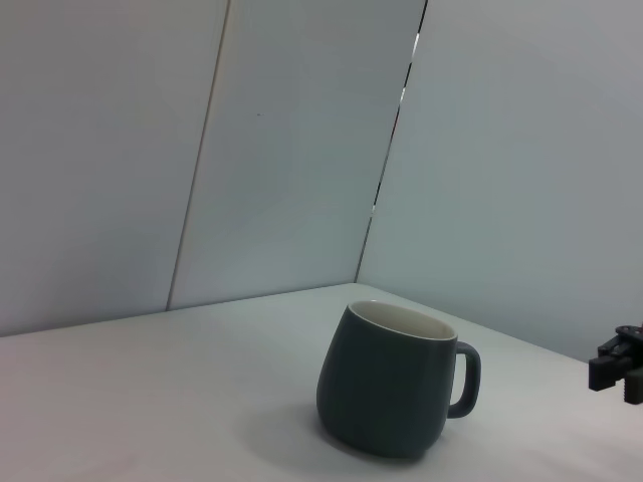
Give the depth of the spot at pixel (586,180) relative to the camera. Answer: In this image, the depth of the spot at pixel (586,180) is roughly 0.870 m.
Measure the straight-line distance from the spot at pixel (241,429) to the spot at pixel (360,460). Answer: Measured in 3D, the distance from the spot at pixel (241,429) to the spot at pixel (360,460) is 0.085 m.
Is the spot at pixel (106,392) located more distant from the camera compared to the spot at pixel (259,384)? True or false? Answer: false
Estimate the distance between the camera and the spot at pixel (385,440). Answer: Judging by eye, the spot at pixel (385,440) is 0.427 m from the camera.
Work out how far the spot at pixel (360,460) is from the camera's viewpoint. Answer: From the lens, the spot at pixel (360,460) is about 0.425 m away.
